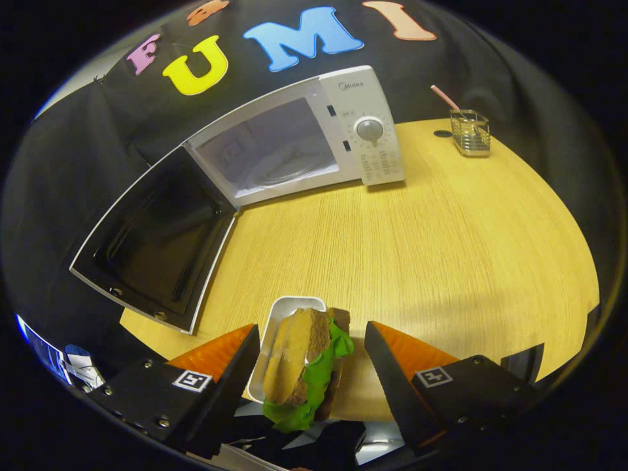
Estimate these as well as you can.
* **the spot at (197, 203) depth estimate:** 39.7 centimeters
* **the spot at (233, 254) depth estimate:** 40.8 centimeters
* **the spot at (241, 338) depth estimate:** 11.2 centimeters
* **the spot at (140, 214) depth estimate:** 25.8 centimeters
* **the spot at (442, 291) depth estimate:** 21.1 centimeters
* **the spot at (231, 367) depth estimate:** 8.0 centimeters
